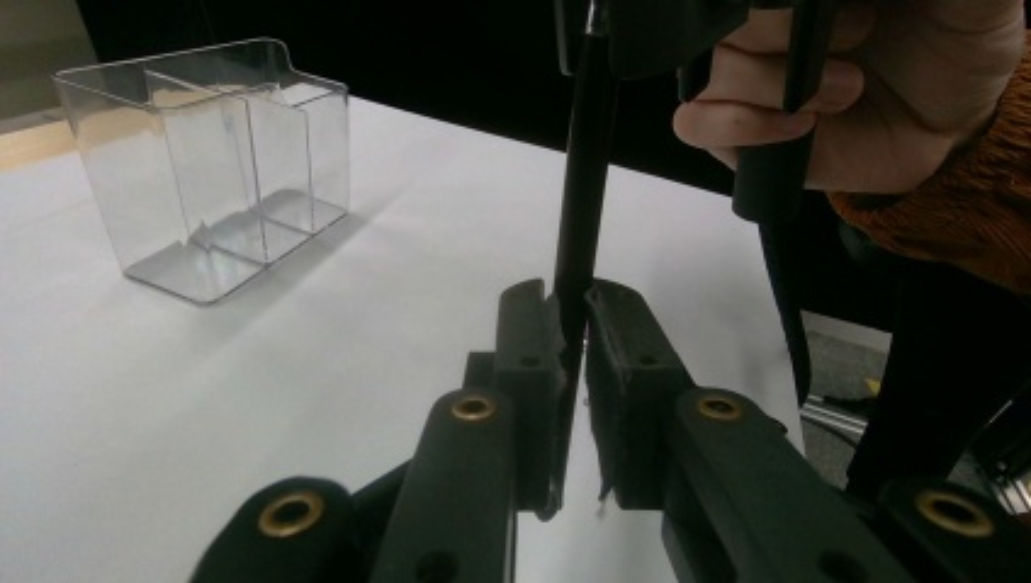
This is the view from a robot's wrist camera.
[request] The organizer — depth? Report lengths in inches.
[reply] It's roughly 9.0 in from the lens.
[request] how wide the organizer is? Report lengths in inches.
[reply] Maybe 5.2 in.
